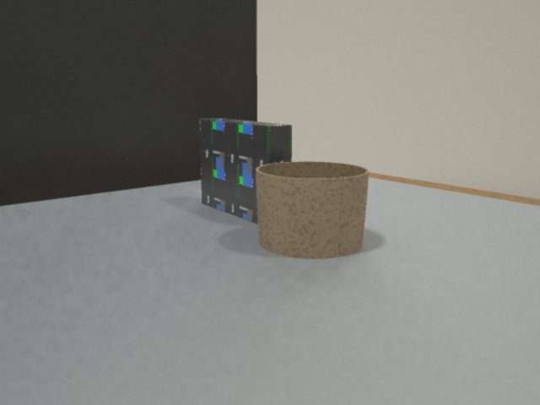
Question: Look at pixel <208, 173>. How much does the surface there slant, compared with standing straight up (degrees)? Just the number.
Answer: 0

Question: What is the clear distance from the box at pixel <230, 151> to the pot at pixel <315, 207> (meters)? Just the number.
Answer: 0.010

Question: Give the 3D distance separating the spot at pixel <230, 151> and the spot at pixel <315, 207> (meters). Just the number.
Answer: 0.182

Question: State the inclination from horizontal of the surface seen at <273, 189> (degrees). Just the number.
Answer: 89

